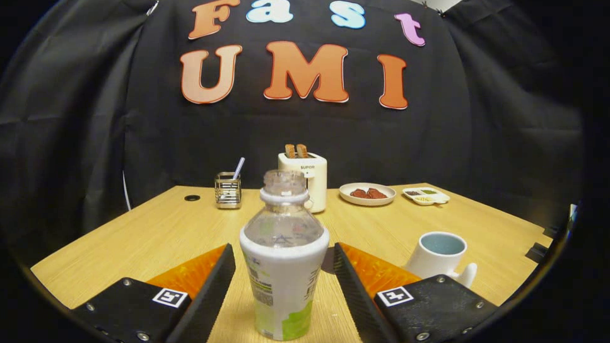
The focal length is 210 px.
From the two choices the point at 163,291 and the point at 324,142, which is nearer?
the point at 163,291

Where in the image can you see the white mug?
[439, 253]

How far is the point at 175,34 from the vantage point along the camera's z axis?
615mm

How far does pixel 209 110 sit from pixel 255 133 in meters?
0.218

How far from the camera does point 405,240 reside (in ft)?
1.264

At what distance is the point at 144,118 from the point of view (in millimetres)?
654

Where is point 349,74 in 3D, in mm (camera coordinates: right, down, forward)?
(187, -443, 732)

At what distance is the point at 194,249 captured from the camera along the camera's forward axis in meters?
0.332

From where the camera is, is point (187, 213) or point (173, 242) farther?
point (187, 213)

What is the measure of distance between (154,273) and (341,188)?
579mm

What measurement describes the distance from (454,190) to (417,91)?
644 mm

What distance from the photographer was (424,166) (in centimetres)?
87.6

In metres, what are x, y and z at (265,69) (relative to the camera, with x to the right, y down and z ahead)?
(-0.144, -0.444, 0.687)

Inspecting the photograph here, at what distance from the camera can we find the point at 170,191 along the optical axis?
0.598 meters

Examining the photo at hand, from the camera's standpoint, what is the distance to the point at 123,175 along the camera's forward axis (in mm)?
635

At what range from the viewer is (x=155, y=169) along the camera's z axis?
2.316ft

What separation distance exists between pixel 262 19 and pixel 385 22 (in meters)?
0.634

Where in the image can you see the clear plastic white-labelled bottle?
[284,266]

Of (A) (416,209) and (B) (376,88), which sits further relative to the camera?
(B) (376,88)
